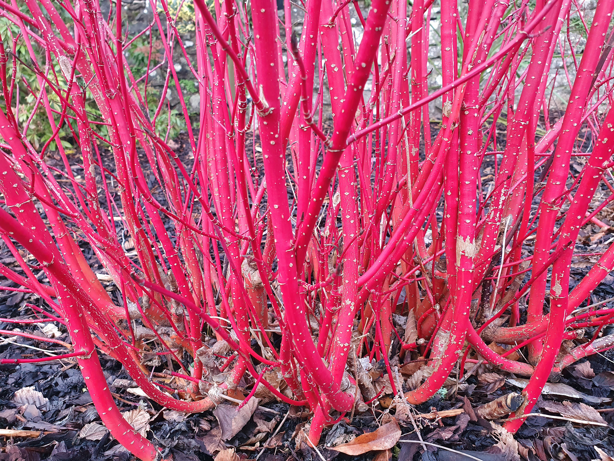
Is the gap between the camera and the fallen leaf at pixel (372, 440) smaller than 30 centimeters?
A. Yes
B. No
=> B.
What's the z-distance of the dry stick at pixel (561, 418) from the camera?
A. 23 centimeters
B. 104 centimeters
C. 49 centimeters
D. 224 centimeters
=> C.
How much distance separates the camera from the spot at pixel (16, 393)?
A. 111 centimeters
B. 57 centimeters
=> B.
Work out how far the spot at pixel (63, 366) is from the camera's viewpoint.
A. 62 centimeters
B. 41 centimeters
=> A.
